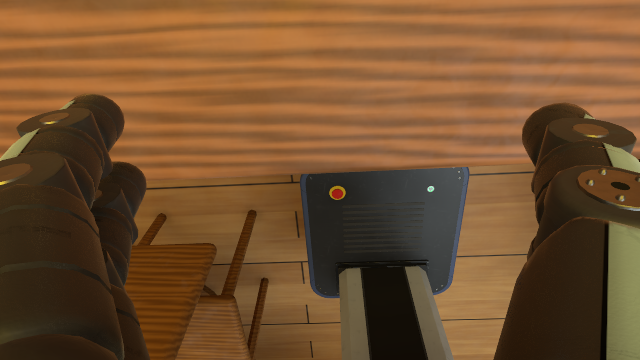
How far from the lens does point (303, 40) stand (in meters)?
0.356

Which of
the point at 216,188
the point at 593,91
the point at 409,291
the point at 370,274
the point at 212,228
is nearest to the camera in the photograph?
the point at 593,91

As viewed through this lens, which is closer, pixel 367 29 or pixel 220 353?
pixel 367 29

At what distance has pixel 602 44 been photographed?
35.2 centimetres

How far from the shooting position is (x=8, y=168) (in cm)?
8.7

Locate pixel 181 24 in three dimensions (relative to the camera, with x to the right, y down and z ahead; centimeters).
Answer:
(-13.2, -14.8, 35.1)

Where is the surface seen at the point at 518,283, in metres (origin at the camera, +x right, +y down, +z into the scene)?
(0.042, 0.022, 0.078)

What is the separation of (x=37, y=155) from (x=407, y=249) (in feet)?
3.816

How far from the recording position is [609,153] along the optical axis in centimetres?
10.4

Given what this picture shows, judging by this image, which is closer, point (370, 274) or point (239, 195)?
point (370, 274)

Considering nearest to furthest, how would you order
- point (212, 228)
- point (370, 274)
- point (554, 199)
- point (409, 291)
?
point (554, 199)
point (409, 291)
point (370, 274)
point (212, 228)

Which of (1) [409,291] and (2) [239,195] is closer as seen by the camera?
(1) [409,291]

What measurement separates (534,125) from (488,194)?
53.25 inches

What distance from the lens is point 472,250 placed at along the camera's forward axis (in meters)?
1.511

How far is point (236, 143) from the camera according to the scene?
412 mm

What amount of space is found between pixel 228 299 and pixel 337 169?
28.84 inches

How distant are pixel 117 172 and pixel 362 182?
36.61 inches

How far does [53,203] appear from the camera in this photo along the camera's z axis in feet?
0.250

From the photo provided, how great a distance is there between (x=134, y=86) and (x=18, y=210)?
355 millimetres

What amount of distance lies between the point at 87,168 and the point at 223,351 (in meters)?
1.153

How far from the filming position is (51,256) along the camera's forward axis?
6.1 cm

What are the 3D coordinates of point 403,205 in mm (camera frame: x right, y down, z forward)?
(248, 76, 1094)

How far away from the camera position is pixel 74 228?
0.238ft
